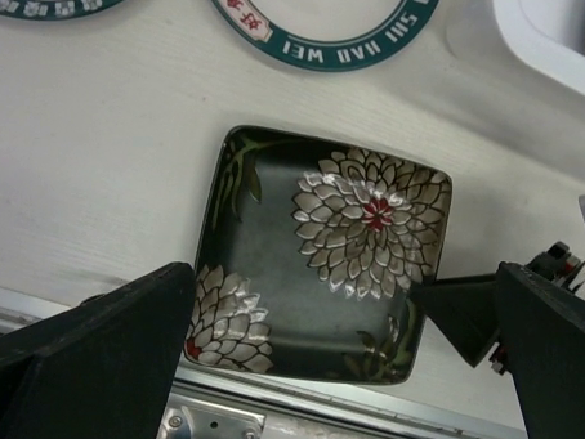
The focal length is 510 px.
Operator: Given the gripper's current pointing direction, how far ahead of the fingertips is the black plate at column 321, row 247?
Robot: 15.5 centimeters
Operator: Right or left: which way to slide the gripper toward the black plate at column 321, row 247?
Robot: Left
